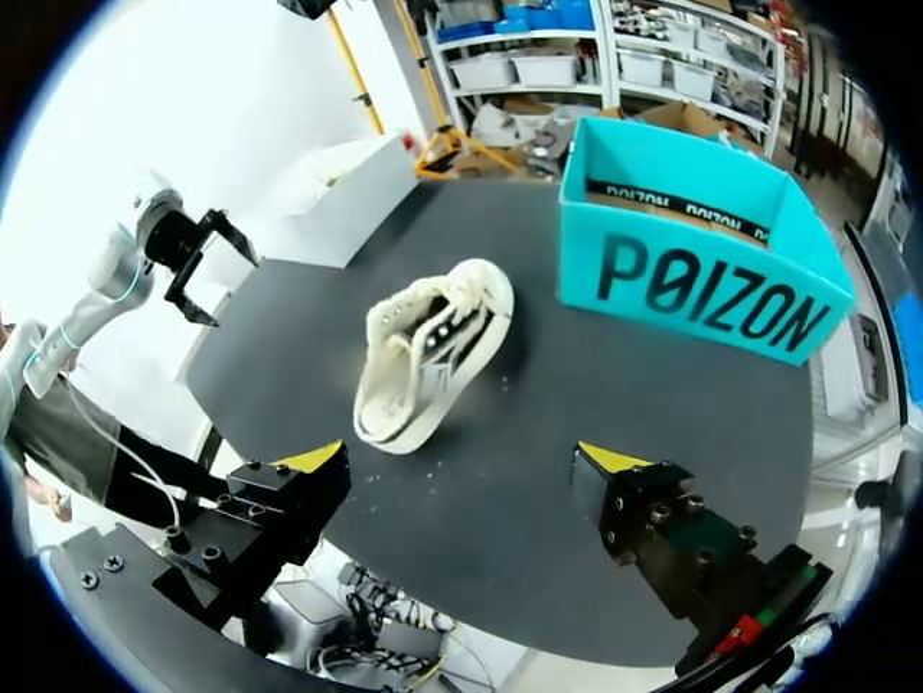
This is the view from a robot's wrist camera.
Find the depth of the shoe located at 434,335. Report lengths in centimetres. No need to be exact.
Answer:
29 centimeters
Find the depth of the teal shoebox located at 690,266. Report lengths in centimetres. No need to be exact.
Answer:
23 centimeters
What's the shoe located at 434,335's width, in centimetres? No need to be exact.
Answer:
13 centimeters
